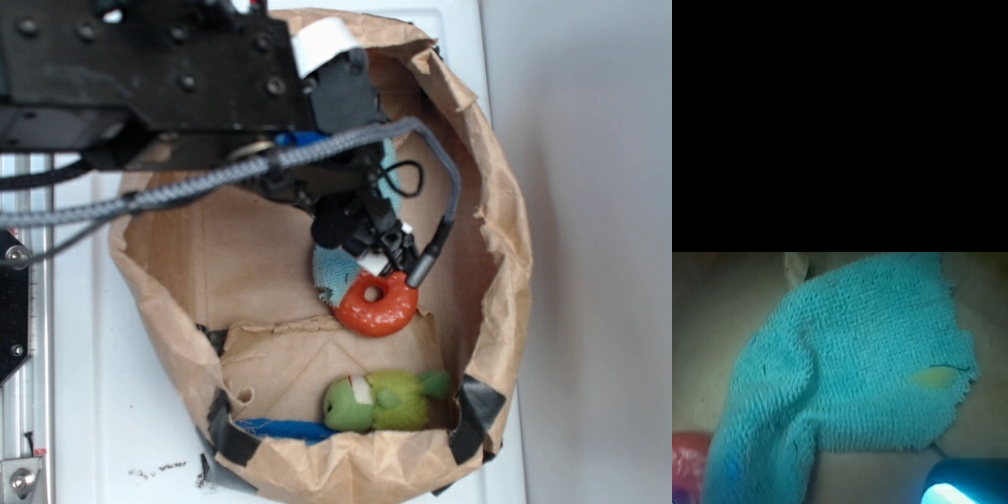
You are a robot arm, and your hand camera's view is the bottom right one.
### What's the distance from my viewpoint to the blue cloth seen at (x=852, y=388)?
5.5in.

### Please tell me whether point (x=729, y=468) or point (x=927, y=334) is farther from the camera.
Point (x=927, y=334).

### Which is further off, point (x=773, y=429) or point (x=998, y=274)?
Point (x=998, y=274).

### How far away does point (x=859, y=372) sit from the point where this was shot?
5.5in.

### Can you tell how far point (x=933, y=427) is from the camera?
5.3in.

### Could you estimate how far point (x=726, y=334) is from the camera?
6.0in.

